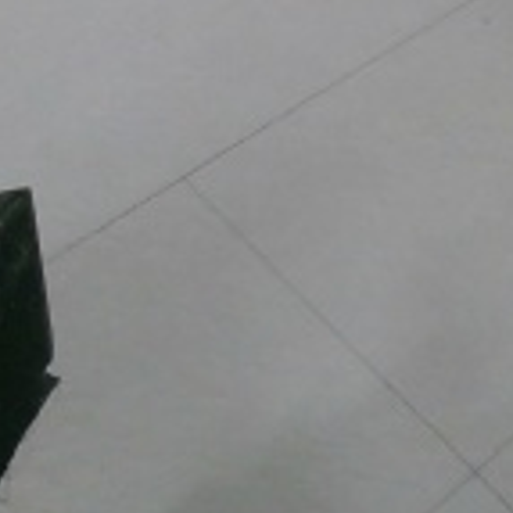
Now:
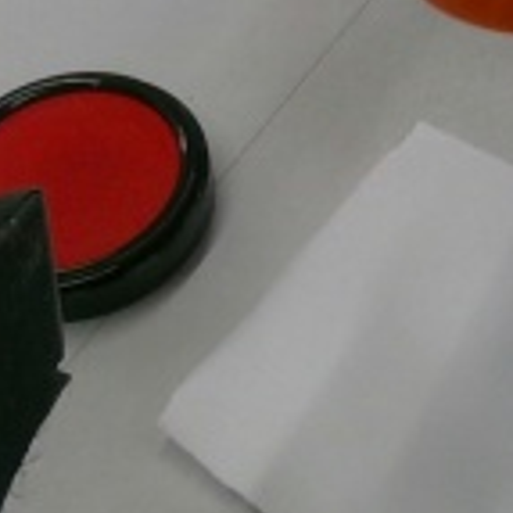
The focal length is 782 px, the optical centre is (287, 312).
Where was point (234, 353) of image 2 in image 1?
out of view
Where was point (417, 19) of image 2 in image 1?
out of view
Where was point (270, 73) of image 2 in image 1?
out of view
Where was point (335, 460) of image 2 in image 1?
out of view
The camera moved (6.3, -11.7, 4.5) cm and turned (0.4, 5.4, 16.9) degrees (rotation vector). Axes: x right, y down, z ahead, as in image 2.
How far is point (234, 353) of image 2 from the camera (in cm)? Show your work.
Same point in image 1: out of view, so can't triangulate
Depth ≈ 17.3 cm
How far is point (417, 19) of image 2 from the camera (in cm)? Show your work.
Same point in image 1: out of view, so can't triangulate
Depth ≈ 22.4 cm
